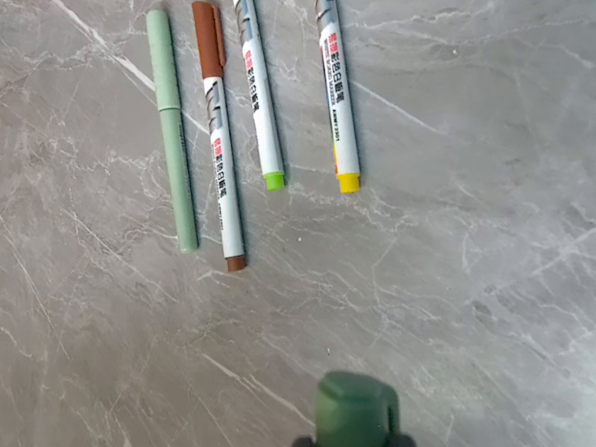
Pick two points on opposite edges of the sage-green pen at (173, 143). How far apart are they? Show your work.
Physical size ≈ 13.9 cm
Opposite edges: (156, 8), (188, 252)
Size in the image = sqrt((188 - 156)^2 + (252 - 8)^2) = 246 px
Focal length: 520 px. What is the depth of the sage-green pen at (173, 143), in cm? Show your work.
Distance from the camera = focal length * physical size / size in the image = 520 * 13.9 / 246 = 29.4 cm
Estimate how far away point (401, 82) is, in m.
0.230
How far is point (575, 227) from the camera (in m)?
0.188
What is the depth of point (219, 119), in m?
0.290
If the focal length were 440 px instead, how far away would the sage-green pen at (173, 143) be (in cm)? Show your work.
Distance from the camera = focal length * physical size / size in the image = 440 * 13.9 / 246 = 24.9 cm
